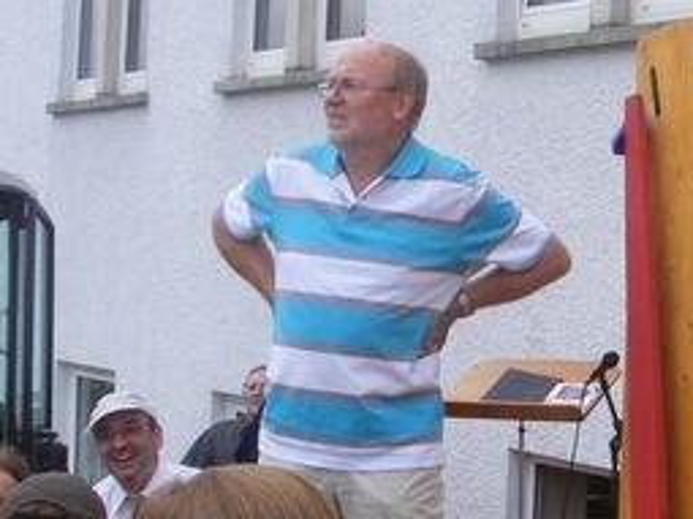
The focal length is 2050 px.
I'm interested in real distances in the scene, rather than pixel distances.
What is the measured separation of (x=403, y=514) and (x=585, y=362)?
270cm

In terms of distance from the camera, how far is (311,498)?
8.15 ft

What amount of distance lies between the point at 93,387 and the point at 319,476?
8.21 m

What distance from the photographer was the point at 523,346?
8.08 metres

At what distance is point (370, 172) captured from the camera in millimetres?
4931

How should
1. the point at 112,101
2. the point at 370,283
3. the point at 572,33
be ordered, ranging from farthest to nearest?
the point at 112,101
the point at 572,33
the point at 370,283

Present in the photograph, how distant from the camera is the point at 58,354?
13073 mm

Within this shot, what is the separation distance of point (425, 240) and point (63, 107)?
26.8 feet

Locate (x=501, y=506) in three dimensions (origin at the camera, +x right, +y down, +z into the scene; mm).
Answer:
(618, 991, 8194)

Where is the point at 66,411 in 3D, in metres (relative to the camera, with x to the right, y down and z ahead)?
(-1.74, 0.95, 13.06)

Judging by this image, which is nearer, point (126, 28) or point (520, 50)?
point (520, 50)

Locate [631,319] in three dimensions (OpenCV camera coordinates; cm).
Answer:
(57, 12, 406)

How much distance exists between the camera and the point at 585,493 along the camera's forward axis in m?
8.15

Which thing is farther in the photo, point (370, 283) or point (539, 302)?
point (539, 302)

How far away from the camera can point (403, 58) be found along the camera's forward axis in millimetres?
4934

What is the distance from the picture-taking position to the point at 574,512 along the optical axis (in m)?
8.19

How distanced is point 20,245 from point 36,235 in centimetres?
29

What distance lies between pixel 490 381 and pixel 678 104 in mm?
3089

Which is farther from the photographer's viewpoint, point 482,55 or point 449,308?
point 482,55

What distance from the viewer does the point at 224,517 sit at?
2419mm

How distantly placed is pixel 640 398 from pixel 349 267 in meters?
1.01

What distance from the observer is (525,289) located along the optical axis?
198 inches

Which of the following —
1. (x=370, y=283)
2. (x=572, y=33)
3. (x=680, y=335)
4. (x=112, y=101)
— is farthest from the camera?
(x=112, y=101)
